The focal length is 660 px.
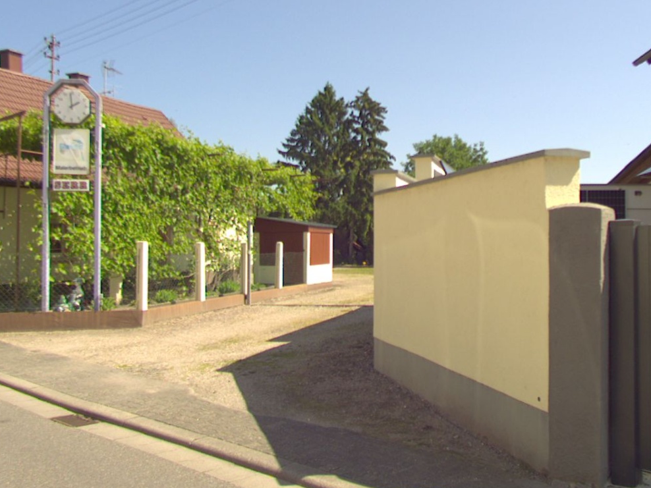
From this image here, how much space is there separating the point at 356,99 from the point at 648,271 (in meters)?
62.2

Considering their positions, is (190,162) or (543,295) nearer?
(543,295)

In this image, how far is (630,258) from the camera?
4.00 metres

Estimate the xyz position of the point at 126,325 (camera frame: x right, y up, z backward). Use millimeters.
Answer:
(-3502, -1384, -11798)

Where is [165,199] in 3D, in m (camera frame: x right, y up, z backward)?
(-3.82, 1.04, -15.86)

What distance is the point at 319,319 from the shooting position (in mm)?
12896

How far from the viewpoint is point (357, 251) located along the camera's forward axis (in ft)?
218

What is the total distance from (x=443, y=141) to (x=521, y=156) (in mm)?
73091

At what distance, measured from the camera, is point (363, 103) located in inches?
2473

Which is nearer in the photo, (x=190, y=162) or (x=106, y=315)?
(x=106, y=315)

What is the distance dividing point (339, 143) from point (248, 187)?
145 ft

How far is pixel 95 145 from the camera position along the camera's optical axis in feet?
45.5

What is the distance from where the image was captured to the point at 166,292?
14.8 m

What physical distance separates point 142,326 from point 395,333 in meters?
4.54

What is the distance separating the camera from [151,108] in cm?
2844

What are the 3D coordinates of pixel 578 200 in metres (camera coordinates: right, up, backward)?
(1.59, 0.27, -4.07)

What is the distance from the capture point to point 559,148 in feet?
13.9

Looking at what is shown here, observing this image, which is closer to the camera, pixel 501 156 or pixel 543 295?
pixel 543 295

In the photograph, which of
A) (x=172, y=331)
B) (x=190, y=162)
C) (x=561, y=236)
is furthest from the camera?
(x=190, y=162)

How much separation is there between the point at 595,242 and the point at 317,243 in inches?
663

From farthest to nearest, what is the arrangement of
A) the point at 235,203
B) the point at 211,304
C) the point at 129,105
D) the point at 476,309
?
the point at 129,105 → the point at 235,203 → the point at 211,304 → the point at 476,309

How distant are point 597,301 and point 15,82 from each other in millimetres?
22212

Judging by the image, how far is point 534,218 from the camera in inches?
175
